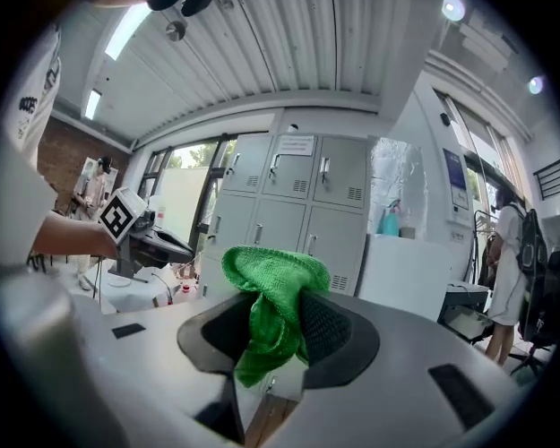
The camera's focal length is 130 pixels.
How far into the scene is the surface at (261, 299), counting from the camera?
roughly 8.2 centimetres
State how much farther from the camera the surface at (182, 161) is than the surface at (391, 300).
roughly 170.8 centimetres
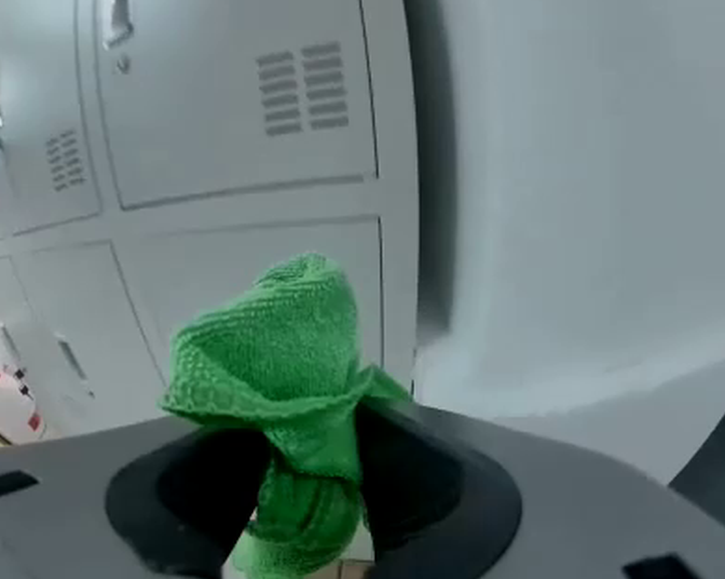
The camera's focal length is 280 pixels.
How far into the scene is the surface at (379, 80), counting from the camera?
roughly 18.0 centimetres
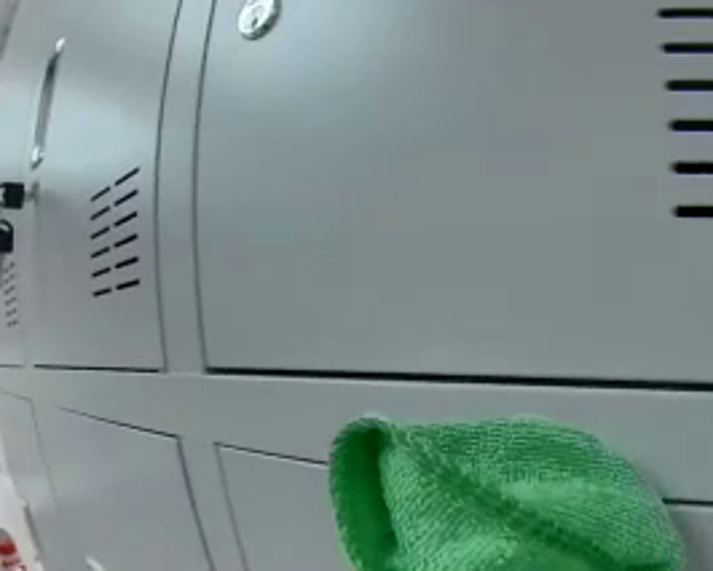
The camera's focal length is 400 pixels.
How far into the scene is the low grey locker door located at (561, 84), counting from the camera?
roughly 9.7 centimetres
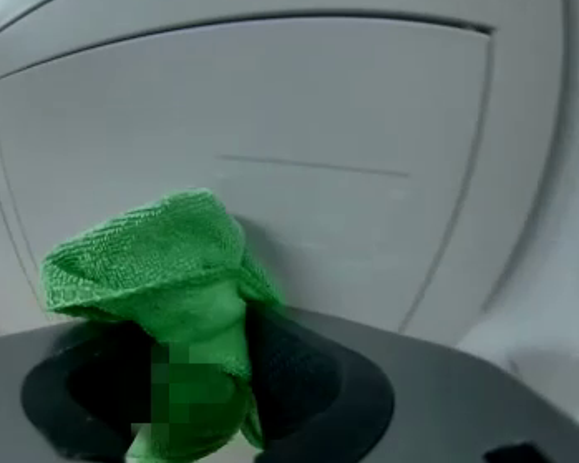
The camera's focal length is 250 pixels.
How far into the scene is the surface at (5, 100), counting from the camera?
roughly 7.4 centimetres
